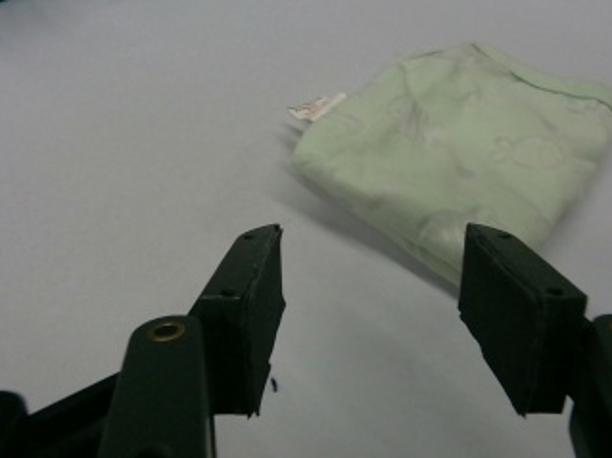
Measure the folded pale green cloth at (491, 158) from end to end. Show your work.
True size ≈ 9.7 cm
Endpoints: (376, 75), (562, 210)
Size in pixels = √((562 - 376)² + (210 - 75)²) = 230 px
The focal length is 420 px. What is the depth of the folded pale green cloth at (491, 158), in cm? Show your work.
Distance from the camera = focal length × true size / size in pixels = 420 × 9.7 / 230 = 17.7 cm
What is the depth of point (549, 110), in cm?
19.3
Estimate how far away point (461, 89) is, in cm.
19.7
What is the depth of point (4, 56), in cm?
24.6
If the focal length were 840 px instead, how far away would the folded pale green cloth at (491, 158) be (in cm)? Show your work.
Distance from the camera = focal length × true size / size in pixels = 840 × 9.7 / 230 = 35.4 cm
